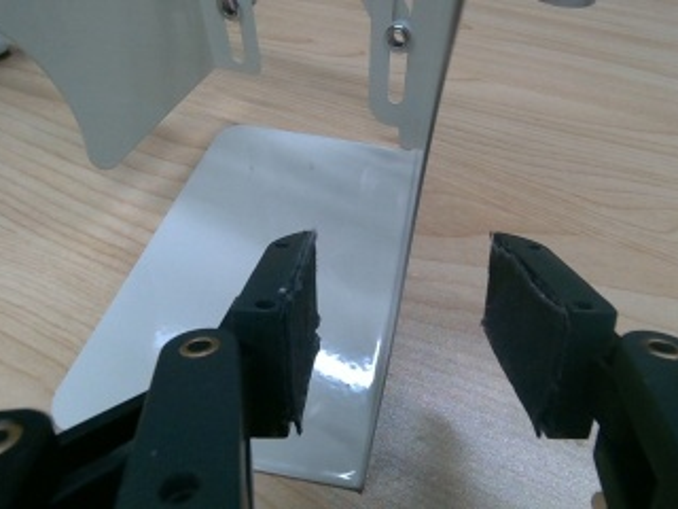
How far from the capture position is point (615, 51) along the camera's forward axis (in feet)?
0.861

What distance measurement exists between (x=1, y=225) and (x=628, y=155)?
253mm

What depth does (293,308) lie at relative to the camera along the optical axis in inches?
3.11

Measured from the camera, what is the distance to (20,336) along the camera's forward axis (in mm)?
140

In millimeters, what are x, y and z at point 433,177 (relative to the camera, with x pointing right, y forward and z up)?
(39, 187, 32)

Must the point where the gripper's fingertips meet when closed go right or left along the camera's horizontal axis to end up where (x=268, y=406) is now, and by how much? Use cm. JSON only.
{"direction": "left", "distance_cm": 2.7}

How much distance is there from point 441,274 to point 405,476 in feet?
0.216

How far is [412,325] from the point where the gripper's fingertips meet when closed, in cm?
3.4

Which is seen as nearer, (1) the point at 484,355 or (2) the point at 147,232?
(1) the point at 484,355

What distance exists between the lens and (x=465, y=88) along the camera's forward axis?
233 millimetres

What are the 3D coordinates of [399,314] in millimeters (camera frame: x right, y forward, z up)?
(19, 144, -19)

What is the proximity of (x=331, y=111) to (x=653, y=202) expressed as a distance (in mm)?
144

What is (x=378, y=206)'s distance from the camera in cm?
17.6

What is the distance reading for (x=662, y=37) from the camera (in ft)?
0.905

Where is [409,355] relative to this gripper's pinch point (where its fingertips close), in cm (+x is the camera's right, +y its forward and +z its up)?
(0.6, 2.3, -2.3)

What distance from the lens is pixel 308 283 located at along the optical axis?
94mm

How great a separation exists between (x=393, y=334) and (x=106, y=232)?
0.352 ft

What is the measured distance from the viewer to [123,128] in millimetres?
188

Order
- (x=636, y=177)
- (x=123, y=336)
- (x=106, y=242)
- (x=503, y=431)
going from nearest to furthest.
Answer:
(x=503, y=431), (x=123, y=336), (x=106, y=242), (x=636, y=177)

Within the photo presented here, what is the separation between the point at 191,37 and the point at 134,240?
95 mm

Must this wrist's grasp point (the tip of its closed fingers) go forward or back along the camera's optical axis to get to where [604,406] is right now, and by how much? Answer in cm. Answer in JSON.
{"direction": "back", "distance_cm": 4.4}

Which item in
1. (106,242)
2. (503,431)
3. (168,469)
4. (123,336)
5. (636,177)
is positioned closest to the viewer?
(168,469)

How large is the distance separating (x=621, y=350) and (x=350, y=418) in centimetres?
7.6

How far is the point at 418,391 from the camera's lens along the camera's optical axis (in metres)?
0.127

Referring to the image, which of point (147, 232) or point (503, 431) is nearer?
point (503, 431)

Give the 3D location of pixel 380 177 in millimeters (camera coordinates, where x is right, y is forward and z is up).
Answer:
(17, 187, 31)

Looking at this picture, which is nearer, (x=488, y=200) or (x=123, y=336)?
(x=123, y=336)
